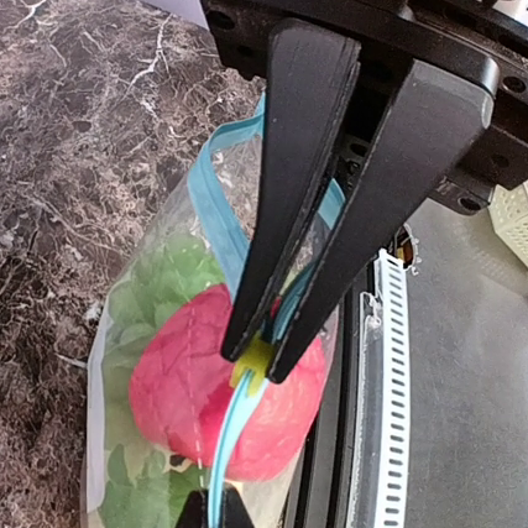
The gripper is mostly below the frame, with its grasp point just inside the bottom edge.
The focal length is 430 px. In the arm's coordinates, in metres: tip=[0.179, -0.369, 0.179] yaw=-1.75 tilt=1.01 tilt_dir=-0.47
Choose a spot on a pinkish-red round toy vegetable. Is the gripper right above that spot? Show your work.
Pinkish-red round toy vegetable: at (181, 391)
Spot straight below the gripper: (96, 501)
Error right in the image ≈ -0.004 m
Error up in the image ≈ 0.033 m
Image right, in the arm's axes = (cos(yaw), sin(yaw)) = (cos(-1.75), sin(-1.75)) = (-0.178, -0.984)
Image up, in the arm's axes = (-sin(yaw), cos(yaw)) = (0.984, -0.178)
Move = error right × image right + error up × image up = -0.004 × (-0.178, -0.984) + 0.033 × (0.984, -0.178) = (0.033, -0.002) m
Target = tip + move = (0.179, -0.369) + (0.033, -0.002) = (0.212, -0.371) m
Distance to move = √(0.033² + (-0.002)²) = 0.033 m
Lined up (within 0.02 m)? 0.033 ≥ 0.02, so no
